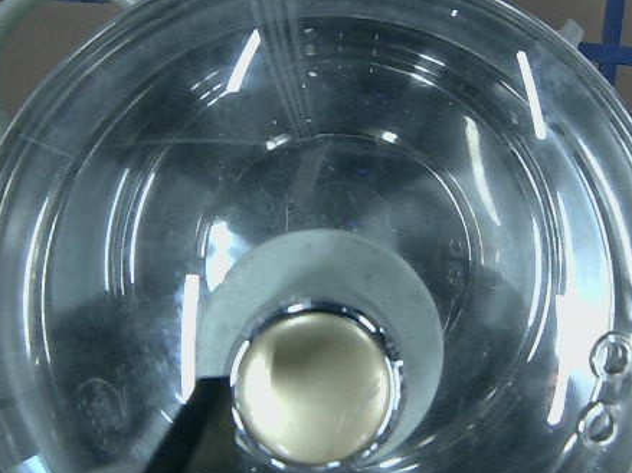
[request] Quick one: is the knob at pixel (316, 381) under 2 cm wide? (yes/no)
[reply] No
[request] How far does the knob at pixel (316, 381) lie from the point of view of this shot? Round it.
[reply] 16 cm
